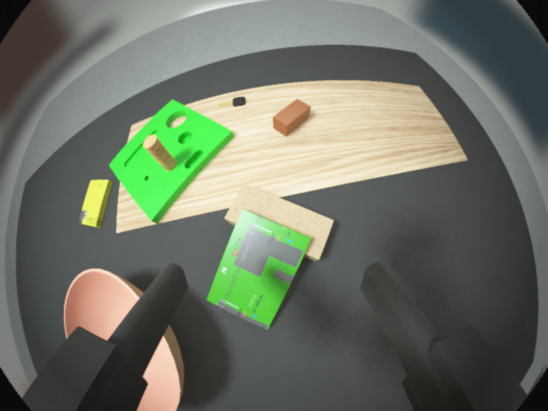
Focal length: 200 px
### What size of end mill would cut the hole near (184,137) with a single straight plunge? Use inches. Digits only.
1

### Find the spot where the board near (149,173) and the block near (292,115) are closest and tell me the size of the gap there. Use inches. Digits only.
2

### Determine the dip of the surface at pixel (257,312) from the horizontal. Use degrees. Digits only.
15

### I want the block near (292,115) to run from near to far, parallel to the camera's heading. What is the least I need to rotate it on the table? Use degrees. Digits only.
45

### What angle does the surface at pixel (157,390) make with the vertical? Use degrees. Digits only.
41

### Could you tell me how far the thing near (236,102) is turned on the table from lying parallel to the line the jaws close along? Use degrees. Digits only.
6

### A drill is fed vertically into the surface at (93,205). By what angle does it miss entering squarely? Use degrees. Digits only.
0

